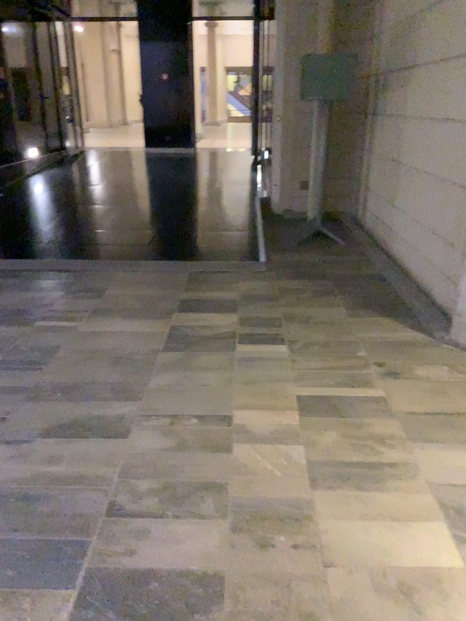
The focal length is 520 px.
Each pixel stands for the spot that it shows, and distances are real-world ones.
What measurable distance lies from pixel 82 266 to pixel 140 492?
10.3ft

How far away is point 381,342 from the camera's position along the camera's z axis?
3156mm

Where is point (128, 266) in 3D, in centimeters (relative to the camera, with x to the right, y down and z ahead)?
(-93, -33, 466)

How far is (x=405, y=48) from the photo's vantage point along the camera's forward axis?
438 centimetres

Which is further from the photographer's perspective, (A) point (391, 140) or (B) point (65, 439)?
(A) point (391, 140)

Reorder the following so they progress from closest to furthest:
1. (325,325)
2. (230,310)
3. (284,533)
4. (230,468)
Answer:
(284,533) < (230,468) < (325,325) < (230,310)

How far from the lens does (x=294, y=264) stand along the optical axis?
4668 mm

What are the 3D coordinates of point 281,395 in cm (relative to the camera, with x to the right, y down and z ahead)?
(25, 46, 259)

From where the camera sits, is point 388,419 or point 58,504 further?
point 388,419

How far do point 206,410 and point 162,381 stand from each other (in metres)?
0.36

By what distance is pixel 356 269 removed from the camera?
452 cm

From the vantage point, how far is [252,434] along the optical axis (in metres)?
2.29

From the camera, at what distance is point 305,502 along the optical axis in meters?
1.89

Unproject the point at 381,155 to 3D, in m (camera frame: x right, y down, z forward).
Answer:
(1.43, -1.43, 4.97)

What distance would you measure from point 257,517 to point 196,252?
133 inches

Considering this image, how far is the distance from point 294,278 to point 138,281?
129 centimetres

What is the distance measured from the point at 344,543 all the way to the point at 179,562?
21.5 inches

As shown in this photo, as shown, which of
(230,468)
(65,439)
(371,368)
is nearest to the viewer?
(230,468)

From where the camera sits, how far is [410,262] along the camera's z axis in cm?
428

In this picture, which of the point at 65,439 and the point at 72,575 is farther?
the point at 65,439

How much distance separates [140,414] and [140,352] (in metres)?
0.66

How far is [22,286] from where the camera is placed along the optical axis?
13.8 ft

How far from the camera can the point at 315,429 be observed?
231 cm
